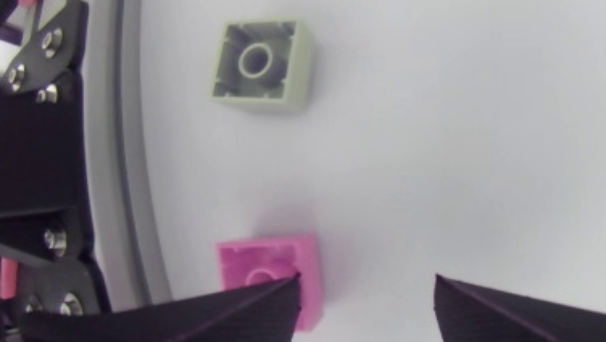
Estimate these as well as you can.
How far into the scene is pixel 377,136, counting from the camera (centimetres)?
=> It's 13.2 centimetres away.
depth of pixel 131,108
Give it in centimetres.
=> It's roughly 16.6 centimetres from the lens.
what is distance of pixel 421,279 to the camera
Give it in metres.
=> The depth is 0.123 metres.
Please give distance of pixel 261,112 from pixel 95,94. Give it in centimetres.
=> Estimated: 7.8 centimetres.
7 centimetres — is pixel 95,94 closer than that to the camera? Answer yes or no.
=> No
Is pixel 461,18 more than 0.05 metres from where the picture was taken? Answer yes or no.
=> Yes
